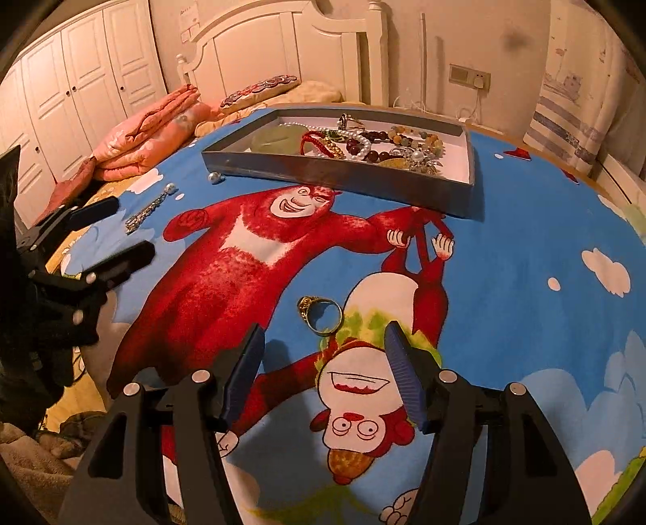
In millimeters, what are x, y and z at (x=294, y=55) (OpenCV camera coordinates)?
(-150, -1057, 901)

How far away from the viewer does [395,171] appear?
0.175m

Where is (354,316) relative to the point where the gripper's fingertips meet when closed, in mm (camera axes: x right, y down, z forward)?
(15, -9, 6)

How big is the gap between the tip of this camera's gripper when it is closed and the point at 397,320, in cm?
4.0

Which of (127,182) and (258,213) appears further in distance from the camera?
(127,182)

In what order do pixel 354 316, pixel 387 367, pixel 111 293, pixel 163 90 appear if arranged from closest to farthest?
pixel 387 367, pixel 354 316, pixel 111 293, pixel 163 90

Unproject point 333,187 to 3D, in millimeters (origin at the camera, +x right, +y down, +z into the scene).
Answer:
(8, -71, 215)

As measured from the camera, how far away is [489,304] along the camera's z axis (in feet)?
0.420

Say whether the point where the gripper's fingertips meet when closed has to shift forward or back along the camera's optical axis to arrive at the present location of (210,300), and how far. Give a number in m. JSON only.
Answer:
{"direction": "forward", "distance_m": 0.022}

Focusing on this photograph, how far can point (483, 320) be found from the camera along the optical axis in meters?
0.122

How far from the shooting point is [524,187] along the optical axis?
0.204m

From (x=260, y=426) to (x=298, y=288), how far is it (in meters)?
0.083

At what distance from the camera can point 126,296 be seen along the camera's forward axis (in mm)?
162

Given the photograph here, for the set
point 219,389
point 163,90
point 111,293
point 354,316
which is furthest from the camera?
point 163,90

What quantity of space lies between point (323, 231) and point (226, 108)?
1.065 metres

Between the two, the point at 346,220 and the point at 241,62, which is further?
the point at 241,62

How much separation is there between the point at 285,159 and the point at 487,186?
0.669ft

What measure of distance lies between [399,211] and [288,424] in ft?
0.543

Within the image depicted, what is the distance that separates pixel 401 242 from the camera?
0.551 feet

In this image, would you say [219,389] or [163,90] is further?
[163,90]

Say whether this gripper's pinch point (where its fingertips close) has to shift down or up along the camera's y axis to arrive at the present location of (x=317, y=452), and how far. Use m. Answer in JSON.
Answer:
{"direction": "down", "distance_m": 0.048}

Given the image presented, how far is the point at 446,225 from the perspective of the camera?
0.175 m

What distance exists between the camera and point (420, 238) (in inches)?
6.65

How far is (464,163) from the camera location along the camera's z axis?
0.221 meters

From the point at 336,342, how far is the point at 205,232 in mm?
149

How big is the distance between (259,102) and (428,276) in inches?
40.34

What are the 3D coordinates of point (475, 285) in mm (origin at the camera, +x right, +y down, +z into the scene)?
(96, 12, 138)
